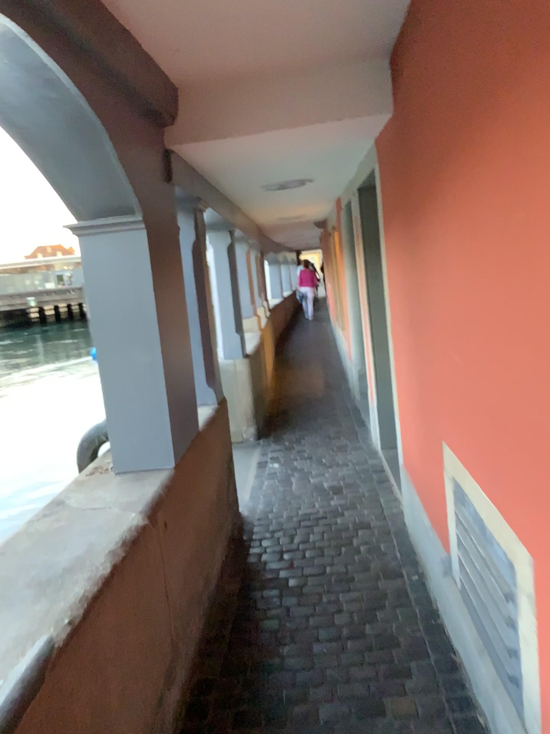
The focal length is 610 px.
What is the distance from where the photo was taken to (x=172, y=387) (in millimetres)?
2414

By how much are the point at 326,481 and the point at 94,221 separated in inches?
98.8

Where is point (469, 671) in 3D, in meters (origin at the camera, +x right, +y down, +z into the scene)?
(0.62, 0.98, 1.93)

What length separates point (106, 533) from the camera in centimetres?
181

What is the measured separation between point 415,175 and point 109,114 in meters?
1.01

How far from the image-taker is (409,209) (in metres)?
2.21

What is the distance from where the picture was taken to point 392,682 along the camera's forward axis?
2.08 metres

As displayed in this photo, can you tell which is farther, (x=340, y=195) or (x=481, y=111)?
(x=340, y=195)

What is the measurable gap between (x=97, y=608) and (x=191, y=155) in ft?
6.36

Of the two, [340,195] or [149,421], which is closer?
[149,421]

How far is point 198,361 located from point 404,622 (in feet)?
5.55

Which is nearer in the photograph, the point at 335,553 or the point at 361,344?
the point at 335,553

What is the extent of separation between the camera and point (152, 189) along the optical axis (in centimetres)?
240

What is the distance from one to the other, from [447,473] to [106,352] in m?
1.33

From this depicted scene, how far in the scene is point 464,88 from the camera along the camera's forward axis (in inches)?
55.9

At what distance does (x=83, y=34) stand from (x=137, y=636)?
1674 millimetres

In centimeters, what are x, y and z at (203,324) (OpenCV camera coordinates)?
(-40, -20, 346)

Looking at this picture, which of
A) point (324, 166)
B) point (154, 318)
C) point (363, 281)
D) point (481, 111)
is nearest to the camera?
point (481, 111)

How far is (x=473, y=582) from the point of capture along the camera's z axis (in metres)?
1.94

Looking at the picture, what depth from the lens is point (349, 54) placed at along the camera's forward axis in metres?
2.40

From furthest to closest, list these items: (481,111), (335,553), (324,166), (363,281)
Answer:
(363,281)
(324,166)
(335,553)
(481,111)

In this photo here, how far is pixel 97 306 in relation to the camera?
230 cm

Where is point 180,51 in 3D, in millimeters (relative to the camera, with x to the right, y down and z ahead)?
(-326, -1075, 2150)
